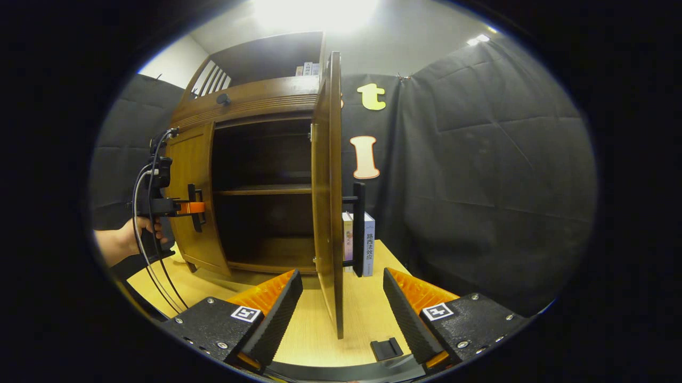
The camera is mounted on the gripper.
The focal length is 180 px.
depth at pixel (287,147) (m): 0.717
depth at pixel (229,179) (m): 0.690
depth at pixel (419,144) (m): 0.907
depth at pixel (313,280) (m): 0.530
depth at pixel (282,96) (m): 0.370
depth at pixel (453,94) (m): 0.618
